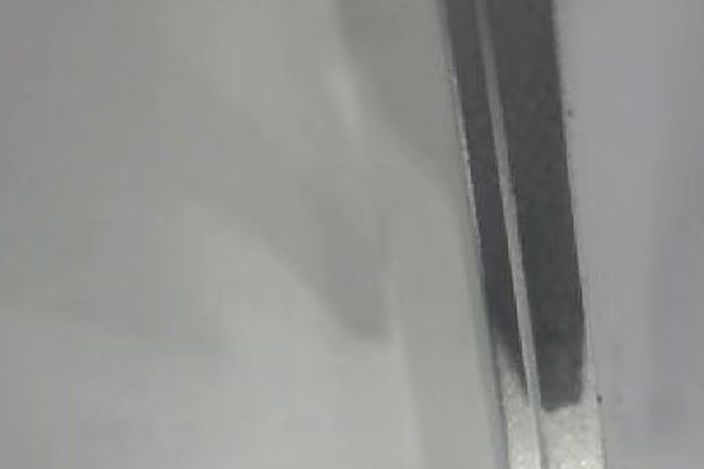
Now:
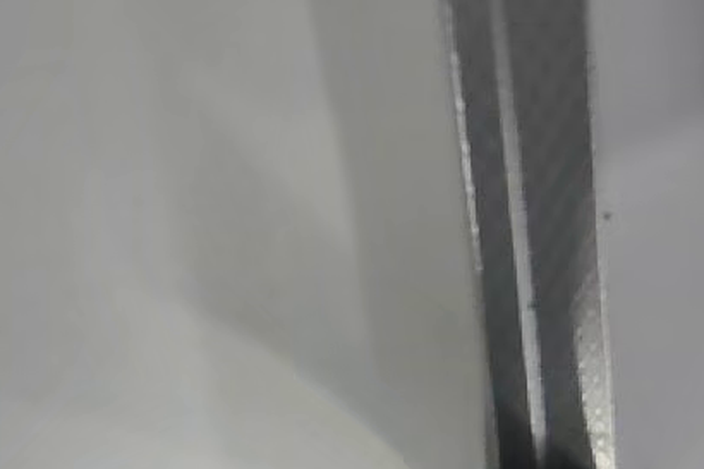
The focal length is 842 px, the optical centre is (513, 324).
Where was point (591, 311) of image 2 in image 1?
[571, 243]
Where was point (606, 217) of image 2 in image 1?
[582, 160]
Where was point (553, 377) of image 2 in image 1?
[540, 300]
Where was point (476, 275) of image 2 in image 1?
[474, 214]
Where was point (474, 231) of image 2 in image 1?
[471, 174]
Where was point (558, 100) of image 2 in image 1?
[539, 61]
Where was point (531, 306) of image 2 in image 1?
[520, 238]
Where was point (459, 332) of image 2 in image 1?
[460, 265]
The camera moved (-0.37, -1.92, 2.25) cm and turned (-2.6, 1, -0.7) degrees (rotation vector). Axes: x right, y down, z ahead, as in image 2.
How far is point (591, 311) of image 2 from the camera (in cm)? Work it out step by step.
Same point in image 1: (571, 243)
Lens distortion: small
Without the rotation = (571, 243) rotated by (2.6, -1, 0.7) degrees = (558, 205)
Parallax in y = 205 - 311 = -106 px
Pixels from centre = 205 - 324 = -119 px
Depth = (focal length * move down - pixels from centre * move ahead) / parallax = (842 * (-1.92) - (-119) * 2.25) / (-106) = (-1616.64 - (-267.75)) / (-106) = -1348.89 / (-106) = 12.7 cm
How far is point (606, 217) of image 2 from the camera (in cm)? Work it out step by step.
Same point in image 1: (582, 160)
Lens distortion: small
Without the rotation = (582, 160) rotated by (2.6, -1, 0.7) degrees = (570, 121)
Parallax in y = 121 - 217 = -96 px
Pixels from centre = 121 - 324 = -203 px
Depth = (focal length * move down - pixels from centre * move ahead) / parallax = (842 * (-1.92) - (-203) * 2.25) / (-96) = (-1616.64 - (-456.75)) / (-96) = -1159.89 / (-96) = 12.1 cm
